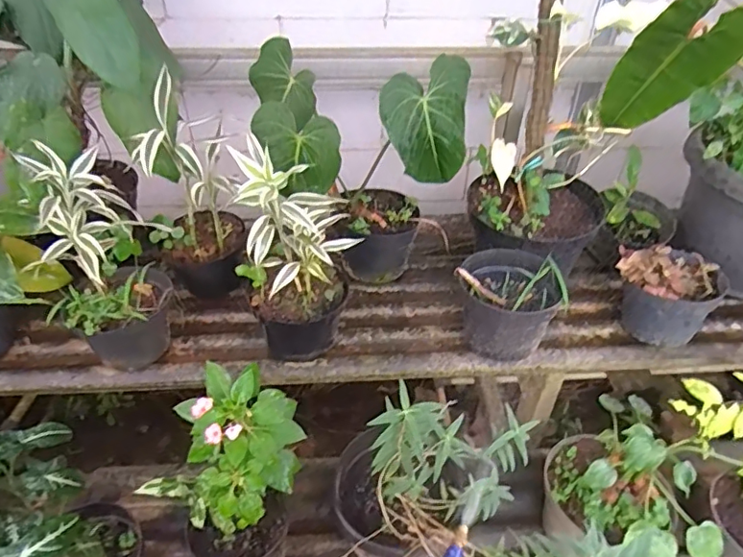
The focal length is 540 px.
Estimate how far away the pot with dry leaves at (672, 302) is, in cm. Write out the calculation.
Edge pixels: (623, 287), (728, 287)
Real span ~ 20.9 cm
Span in the image = 728 - 623 = 105 px
Depth = focal length * real span / span in the image = 540 * 20.9 / 105 = 107.5 cm
